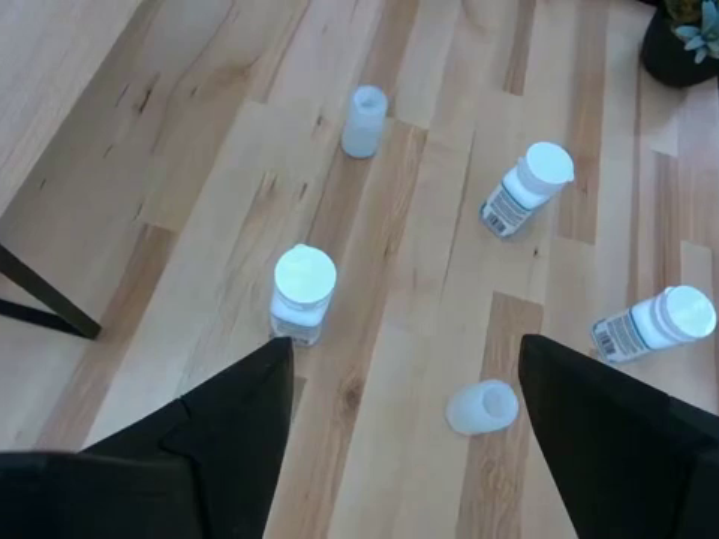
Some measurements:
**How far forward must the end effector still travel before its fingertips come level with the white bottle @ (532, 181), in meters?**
0.278 m from the fingertips.

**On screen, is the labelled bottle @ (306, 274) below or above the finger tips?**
The labelled bottle @ (306, 274) appears above the finger tips in the frame.

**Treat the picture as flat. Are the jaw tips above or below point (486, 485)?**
The jaw tips appear above point (486, 485) in the picture.

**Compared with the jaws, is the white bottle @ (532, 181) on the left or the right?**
Hmm, right.

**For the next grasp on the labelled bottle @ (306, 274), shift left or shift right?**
For the labelled bottle @ (306, 274), it's left.

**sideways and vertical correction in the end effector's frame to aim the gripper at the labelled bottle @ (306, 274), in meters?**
Go 0.046 m left and 0.048 m down.

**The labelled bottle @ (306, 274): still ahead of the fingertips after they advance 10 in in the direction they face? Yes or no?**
No

